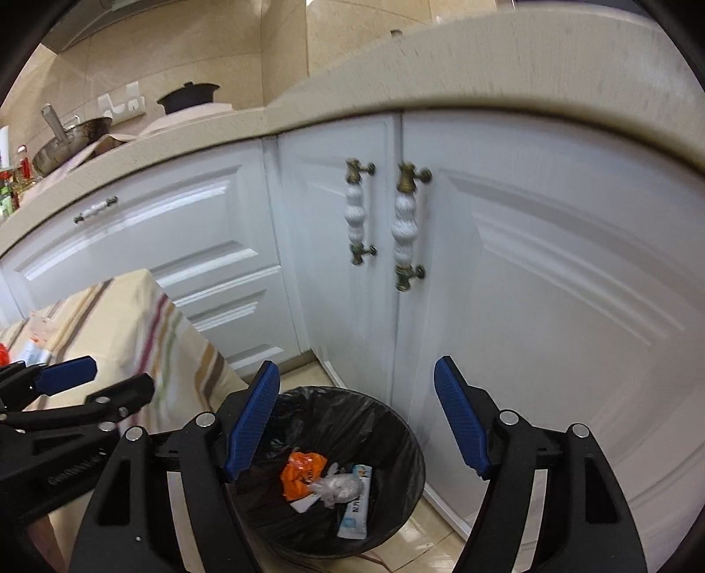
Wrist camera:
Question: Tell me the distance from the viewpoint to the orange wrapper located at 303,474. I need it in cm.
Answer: 34.9 cm

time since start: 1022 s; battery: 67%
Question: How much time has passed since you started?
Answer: 1022 seconds have passed since I started.

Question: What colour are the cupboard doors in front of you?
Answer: White

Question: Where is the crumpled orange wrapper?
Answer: In the black-lined bin

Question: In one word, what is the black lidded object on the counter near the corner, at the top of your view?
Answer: Pot

